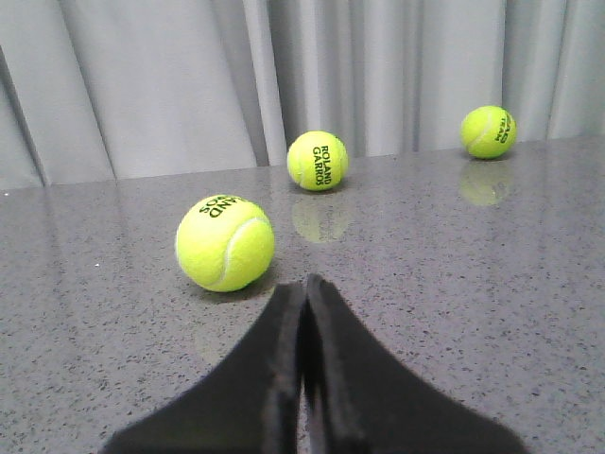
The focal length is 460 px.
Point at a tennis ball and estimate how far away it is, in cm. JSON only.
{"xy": [223, 240], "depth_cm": 30.2}
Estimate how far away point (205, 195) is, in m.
0.56
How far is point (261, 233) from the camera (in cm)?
31.9
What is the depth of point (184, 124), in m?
0.64
